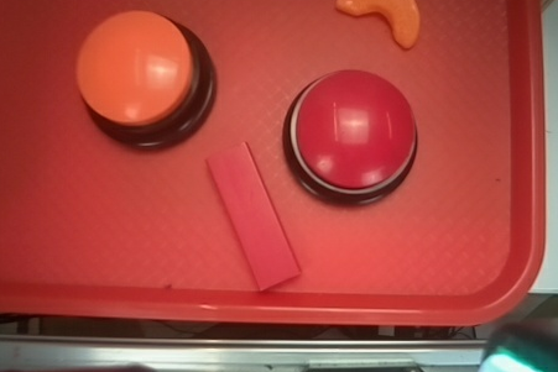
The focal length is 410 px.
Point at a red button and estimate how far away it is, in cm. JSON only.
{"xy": [351, 126], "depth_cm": 23.5}
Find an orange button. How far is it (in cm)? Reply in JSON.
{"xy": [134, 59], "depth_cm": 23.0}
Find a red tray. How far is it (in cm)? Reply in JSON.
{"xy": [76, 225], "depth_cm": 25.9}
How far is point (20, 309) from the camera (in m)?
0.244
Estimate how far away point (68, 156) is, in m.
0.261
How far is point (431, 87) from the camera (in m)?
0.275
